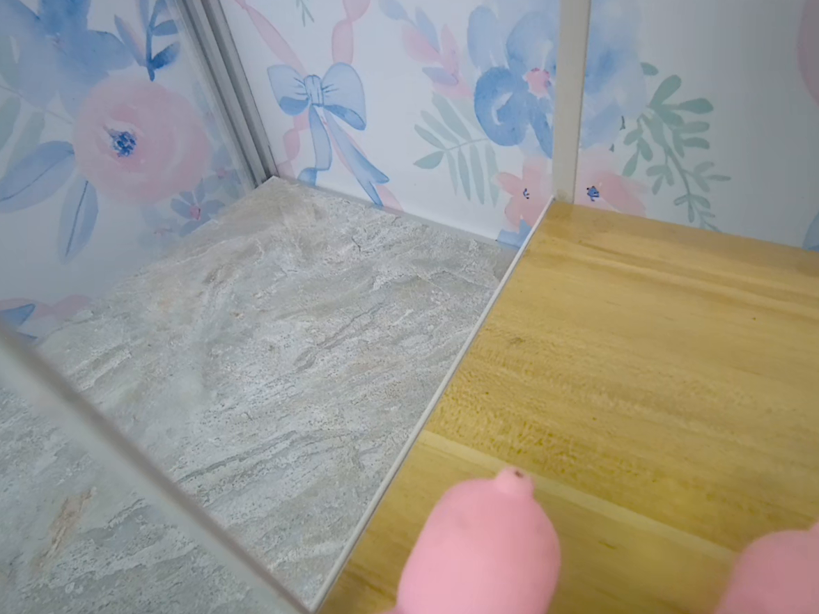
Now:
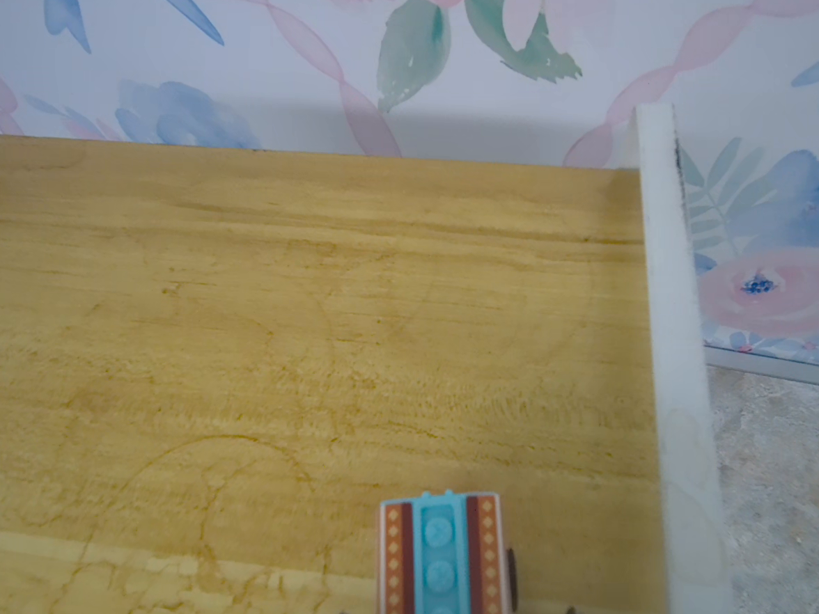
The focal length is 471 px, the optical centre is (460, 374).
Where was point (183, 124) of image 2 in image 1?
[549, 25]
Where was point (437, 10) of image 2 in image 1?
out of view
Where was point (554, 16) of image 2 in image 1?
out of view
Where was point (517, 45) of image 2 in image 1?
out of view
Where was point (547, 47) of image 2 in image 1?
out of view
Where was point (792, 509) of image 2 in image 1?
out of view
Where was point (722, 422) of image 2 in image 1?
out of view
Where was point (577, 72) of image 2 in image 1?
out of view
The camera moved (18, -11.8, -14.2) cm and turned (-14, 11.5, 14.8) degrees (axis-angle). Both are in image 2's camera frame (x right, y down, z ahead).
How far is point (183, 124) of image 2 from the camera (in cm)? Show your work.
Match in image 1: (549, 25)
Lens distortion: small, but non-square pixels can throw off triangulation
Depth: about 43.3 cm
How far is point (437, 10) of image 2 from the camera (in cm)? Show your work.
Match in image 1: out of view, so can't triangulate
Depth: about 30.5 cm
